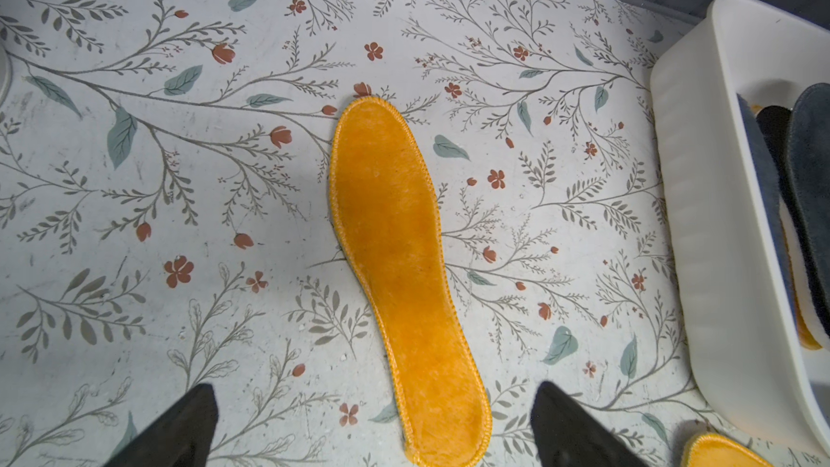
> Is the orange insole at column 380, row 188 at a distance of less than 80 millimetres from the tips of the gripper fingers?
nope
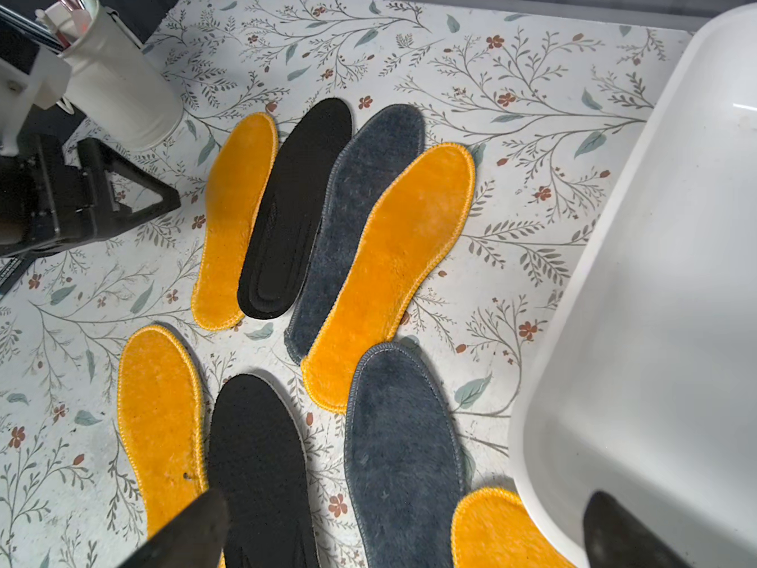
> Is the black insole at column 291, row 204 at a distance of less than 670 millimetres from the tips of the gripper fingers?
yep
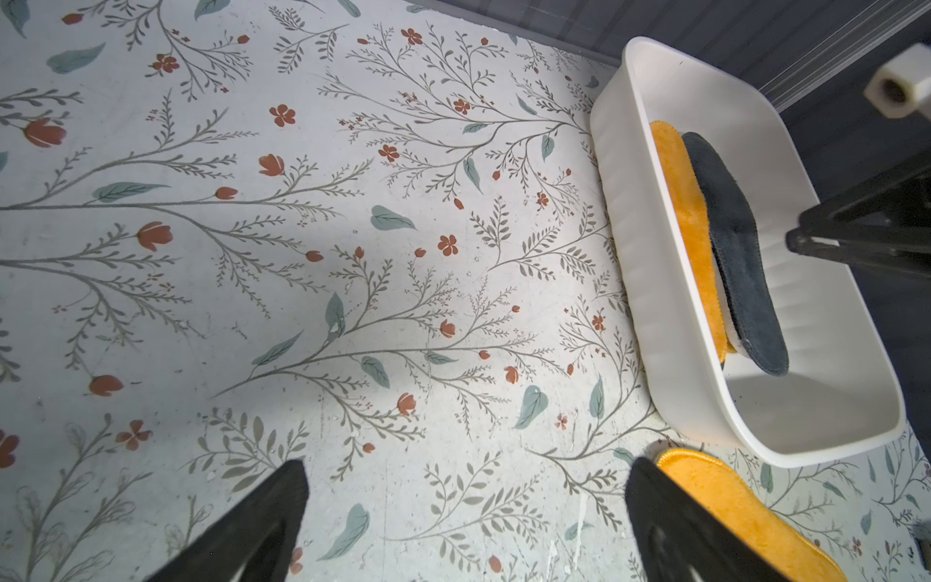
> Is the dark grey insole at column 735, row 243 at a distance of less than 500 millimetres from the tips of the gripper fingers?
yep
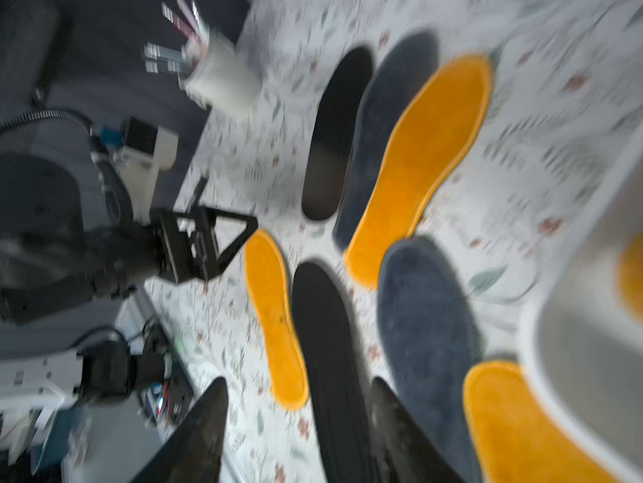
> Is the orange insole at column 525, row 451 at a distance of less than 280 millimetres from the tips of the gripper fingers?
yep
